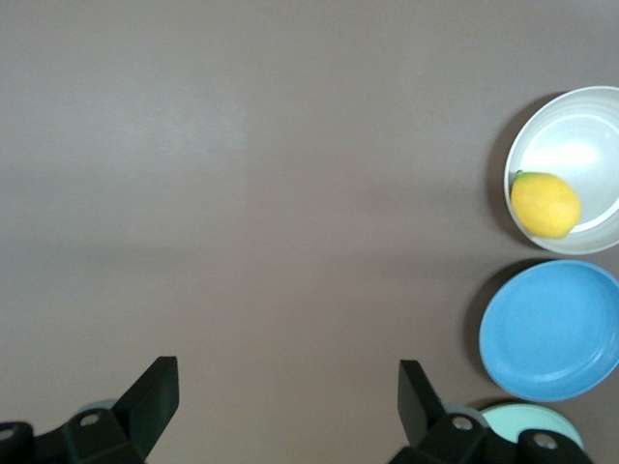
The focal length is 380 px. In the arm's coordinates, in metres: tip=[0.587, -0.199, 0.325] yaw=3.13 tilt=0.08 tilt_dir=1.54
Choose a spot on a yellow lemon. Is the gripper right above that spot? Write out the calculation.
Yellow lemon: at (545, 203)
Going straight down, the gripper lands at: (305, 241)
Error right in the image: about 0.275 m
Error up in the image: about 0.047 m
Image right, in the arm's axes = (cos(yaw), sin(yaw)) = (cos(3.13), sin(3.13)) = (-1.000, 0.012)
Image up, in the arm's axes = (-sin(yaw), cos(yaw)) = (-0.012, -1.000)
Move = error right * image right + error up * image up = 0.275 * (-1.000, 0.012) + 0.047 * (-0.012, -1.000) = (-0.276, -0.044) m
New position = tip + move = (0.587, -0.199) + (-0.276, -0.044) = (0.311, -0.243) m
Distance to move = sqrt((-0.276)^2 + (-0.044)^2) = 0.279 m
Lined up (within 0.02 m)? 0.279 >= 0.02, so no
